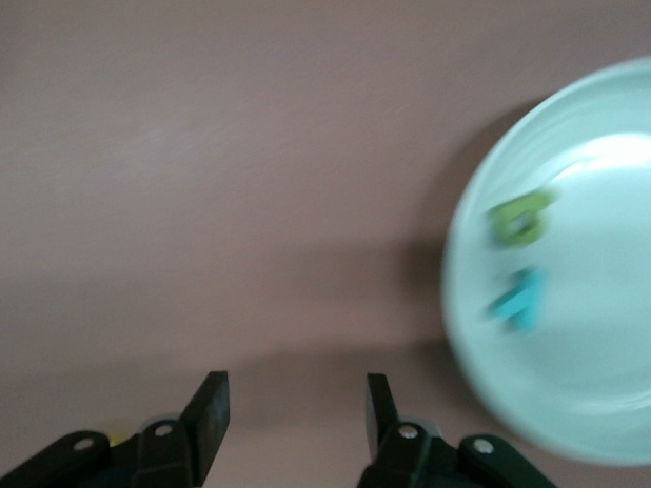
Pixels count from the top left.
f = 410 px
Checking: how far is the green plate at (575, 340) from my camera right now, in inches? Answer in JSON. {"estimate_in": 8.7}
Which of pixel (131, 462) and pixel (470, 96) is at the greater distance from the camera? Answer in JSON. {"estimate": "pixel (470, 96)"}
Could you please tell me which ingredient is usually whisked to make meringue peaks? Egg whites
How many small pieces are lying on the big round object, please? Two
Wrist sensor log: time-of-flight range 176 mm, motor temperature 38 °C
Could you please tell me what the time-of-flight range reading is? 176 mm
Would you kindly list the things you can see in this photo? A pale mint plate, a green piece, a blue piece, black gripper fingers, a bit of something yellow
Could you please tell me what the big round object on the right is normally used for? Serving or holding food
